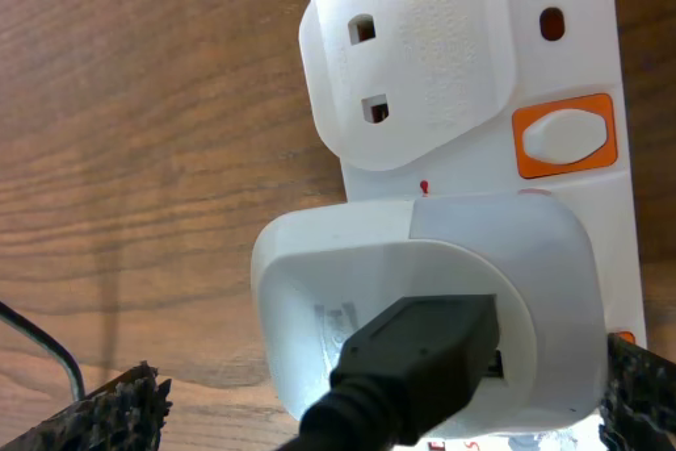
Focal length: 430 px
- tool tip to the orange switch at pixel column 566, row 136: 7.1 cm
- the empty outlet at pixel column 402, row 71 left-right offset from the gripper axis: right: 1.0 cm
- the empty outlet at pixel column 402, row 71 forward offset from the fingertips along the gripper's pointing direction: 3.0 cm
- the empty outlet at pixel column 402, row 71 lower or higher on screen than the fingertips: higher
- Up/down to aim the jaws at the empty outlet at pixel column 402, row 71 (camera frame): up
